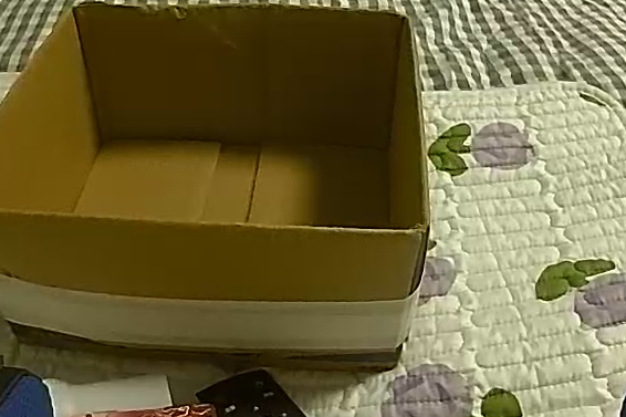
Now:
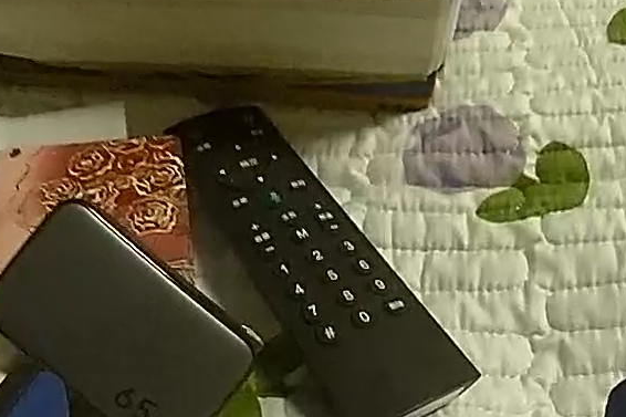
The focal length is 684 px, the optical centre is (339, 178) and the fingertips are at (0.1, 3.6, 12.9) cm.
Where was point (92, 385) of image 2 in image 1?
out of view
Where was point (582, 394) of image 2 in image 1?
out of view
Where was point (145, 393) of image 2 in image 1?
out of view
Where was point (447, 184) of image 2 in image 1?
out of view
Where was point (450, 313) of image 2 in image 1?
out of view
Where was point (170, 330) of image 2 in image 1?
out of view
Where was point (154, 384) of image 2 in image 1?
out of view
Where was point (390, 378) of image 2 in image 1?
out of view
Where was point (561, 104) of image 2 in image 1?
[499, 357]
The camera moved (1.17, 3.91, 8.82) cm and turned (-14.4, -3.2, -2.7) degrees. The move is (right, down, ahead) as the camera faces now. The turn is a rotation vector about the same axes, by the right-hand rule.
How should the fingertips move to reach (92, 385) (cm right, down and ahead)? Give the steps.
Match in image 1: out of view, so can't triangulate
Depth by eye ~ 15.9 cm
Right of the camera ~ -6.2 cm
Down from the camera ~ 5.2 cm
Offset = (right, down, depth) - fingertips = (-6.2, 5.2, 15.9) - (0.1, 3.6, 12.9) = (-6.3, 1.6, 3.0) cm
Is that point where the fingertips would close? no
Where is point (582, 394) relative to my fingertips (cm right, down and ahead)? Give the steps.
Match in image 1: out of view, so can't triangulate
Depth by eye ~ 19.4 cm
Right of the camera ~ 7.5 cm
Down from the camera ~ 6.6 cm
Offset = (right, down, depth) - fingertips = (7.5, 6.6, 19.4) - (0.1, 3.6, 12.9) = (7.4, 3.0, 6.5) cm
Is that point where the fingertips would close? no
